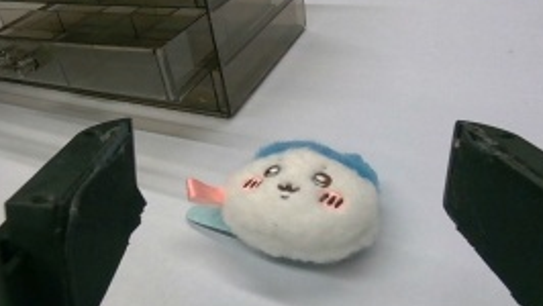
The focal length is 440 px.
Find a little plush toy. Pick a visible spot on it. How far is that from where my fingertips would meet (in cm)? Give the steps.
Where the fingertips would meet: pixel (287, 151), depth ≈ 11.2 cm
Little plush toy: pixel (297, 202), depth ≈ 16.5 cm
Forward = object depth − fingertip depth = 16.5 − 11.2 = 5.3 cm
Right of the fingertips ≈ 0.8 cm
Down from the fingertips ≈ 2.3 cm
Total distance = √(forward² + right² + down²) = √(5.3² + 0.8² + 2.3²) = 5.8 cm
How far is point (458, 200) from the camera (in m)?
0.093
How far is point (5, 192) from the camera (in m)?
0.247
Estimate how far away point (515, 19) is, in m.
0.323
